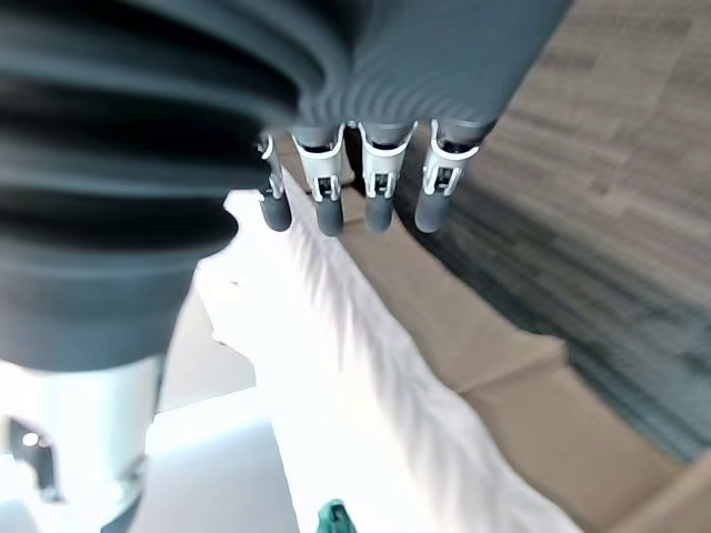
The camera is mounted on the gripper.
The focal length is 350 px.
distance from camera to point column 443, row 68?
2.6 inches

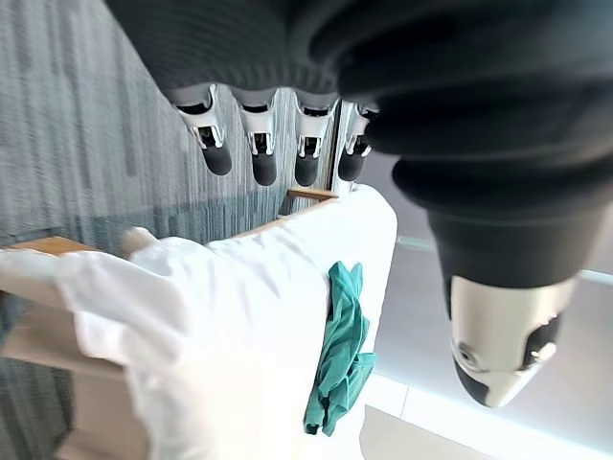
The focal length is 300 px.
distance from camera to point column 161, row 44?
2.9 inches

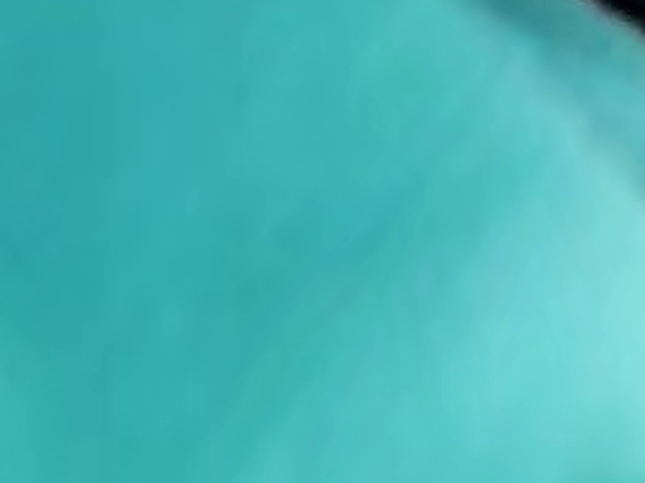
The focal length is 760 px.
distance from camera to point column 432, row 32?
2.6 inches

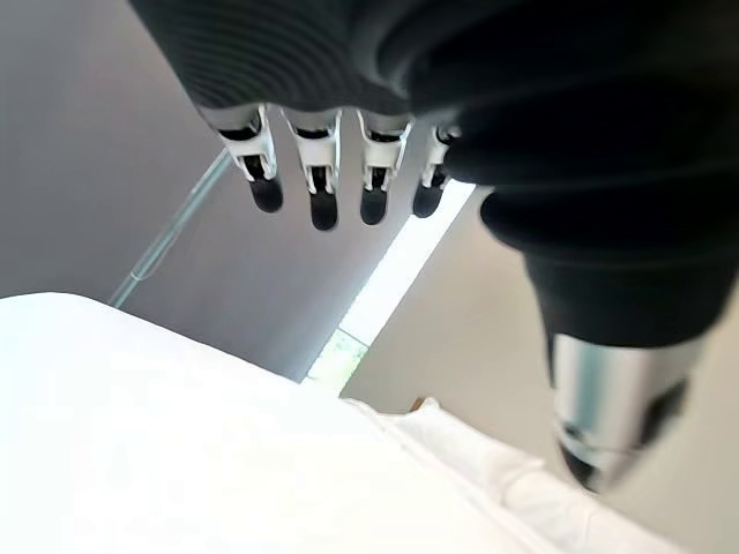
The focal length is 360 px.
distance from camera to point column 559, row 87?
2.1 inches

